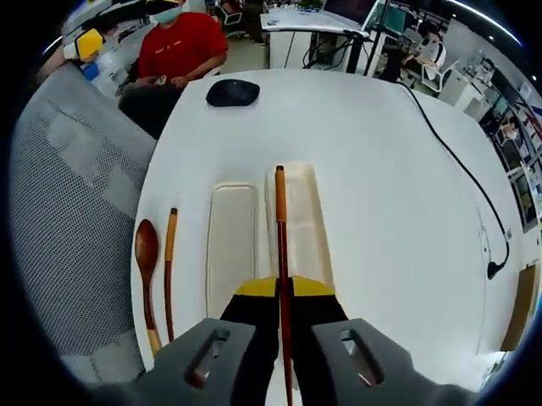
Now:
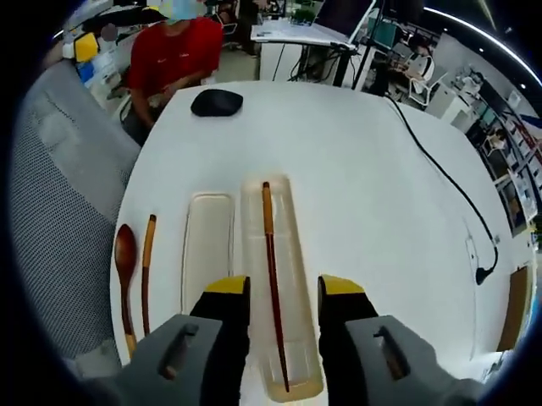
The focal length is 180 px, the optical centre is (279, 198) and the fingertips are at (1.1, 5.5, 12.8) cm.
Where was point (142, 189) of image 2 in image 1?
[161, 183]
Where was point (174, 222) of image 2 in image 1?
[196, 214]
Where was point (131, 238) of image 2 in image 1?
[152, 233]
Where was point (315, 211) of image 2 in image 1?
[338, 201]
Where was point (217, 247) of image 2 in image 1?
[241, 238]
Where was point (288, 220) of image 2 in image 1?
[312, 210]
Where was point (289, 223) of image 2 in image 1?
[313, 214]
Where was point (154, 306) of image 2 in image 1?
[176, 299]
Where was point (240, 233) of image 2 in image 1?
[264, 224]
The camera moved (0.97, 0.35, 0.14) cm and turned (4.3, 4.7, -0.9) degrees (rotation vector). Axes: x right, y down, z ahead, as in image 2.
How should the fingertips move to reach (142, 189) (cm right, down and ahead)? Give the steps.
Same point in image 1: (161, 183)
Lens distortion: too large to triangulate
Depth ≈ 19.8 cm
Right of the camera ≈ -19.2 cm
Down from the camera ≈ -1.2 cm
From the fingertips = (right, down, depth) − fingertips = (-19.2, -1.2, 19.8) − (1.1, 5.5, 12.8) = (-20.3, -6.7, 7.0) cm
Between the fingers? no
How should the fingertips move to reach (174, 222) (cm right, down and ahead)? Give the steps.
Same point in image 1: (196, 214)
Lens distortion: too large to triangulate
Depth ≈ 18.2 cm
Right of the camera ≈ -12.3 cm
Down from the camera ≈ 2.8 cm
From the fingertips = (right, down, depth) − fingertips = (-12.3, 2.8, 18.2) − (1.1, 5.5, 12.8) = (-13.4, -2.7, 5.4) cm
Between the fingers? no
